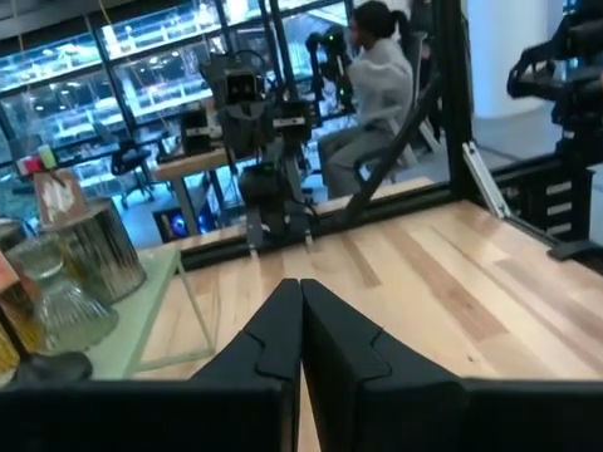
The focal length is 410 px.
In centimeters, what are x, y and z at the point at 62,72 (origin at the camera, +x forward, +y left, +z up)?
(334.9, 208.0, 134.1)

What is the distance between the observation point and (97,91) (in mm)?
3422

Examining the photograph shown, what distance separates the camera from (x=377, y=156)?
2.508 m

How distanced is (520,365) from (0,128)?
4285 mm

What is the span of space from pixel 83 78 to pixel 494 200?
368.3 centimetres

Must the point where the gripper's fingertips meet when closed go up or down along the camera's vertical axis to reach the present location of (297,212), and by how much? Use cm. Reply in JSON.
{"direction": "up", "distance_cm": 4.6}

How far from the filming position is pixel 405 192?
85.1cm

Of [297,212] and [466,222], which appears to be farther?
[297,212]

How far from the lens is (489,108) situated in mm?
4203

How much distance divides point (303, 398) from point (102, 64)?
12.322 feet

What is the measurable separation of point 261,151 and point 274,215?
0.668 feet

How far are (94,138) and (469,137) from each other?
141.01 inches

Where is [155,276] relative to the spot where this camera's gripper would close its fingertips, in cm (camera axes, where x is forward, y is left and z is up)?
(30.0, 15.2, -3.3)

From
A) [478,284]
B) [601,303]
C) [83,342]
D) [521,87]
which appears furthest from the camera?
[521,87]

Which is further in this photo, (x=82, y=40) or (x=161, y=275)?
(x=82, y=40)

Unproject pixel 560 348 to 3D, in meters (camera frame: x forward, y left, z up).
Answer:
(0.418, -0.252, -0.120)

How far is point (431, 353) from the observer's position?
1.463 feet

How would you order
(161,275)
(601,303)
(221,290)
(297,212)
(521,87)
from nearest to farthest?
1. (161,275)
2. (601,303)
3. (221,290)
4. (297,212)
5. (521,87)

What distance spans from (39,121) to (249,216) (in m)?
3.586

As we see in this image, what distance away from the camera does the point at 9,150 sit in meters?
3.457

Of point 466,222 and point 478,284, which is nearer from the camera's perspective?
point 478,284

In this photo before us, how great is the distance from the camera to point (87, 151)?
11.658 feet

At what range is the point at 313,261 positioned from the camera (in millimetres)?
705

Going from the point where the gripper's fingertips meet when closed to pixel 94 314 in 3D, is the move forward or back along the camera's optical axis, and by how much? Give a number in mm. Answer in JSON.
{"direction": "forward", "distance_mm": 208}

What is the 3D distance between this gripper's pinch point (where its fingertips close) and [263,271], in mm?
606

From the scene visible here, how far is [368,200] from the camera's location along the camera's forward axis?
2.581 feet

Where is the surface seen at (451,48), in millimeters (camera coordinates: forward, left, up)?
(693, -245, 292)
